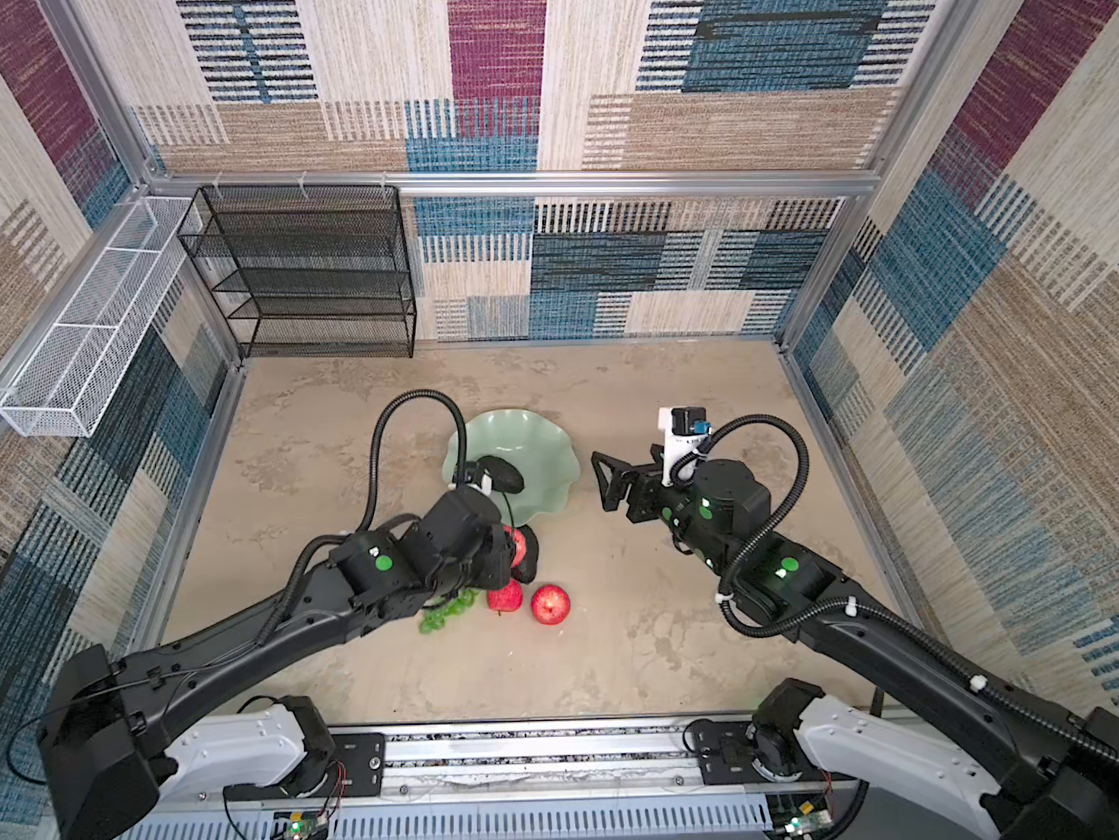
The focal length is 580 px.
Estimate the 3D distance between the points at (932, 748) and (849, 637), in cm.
15.1
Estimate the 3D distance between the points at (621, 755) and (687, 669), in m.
0.148
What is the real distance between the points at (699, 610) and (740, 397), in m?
0.456
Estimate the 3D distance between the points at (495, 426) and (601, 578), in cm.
31.5
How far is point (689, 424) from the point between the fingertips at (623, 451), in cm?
14.1
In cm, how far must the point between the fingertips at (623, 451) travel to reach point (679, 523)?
14.8
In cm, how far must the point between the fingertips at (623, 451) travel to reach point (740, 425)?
17.9
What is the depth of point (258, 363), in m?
1.213
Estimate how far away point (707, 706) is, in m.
0.796
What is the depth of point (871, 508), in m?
1.022
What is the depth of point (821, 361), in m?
1.167
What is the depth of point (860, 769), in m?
0.582
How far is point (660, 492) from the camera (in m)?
0.675
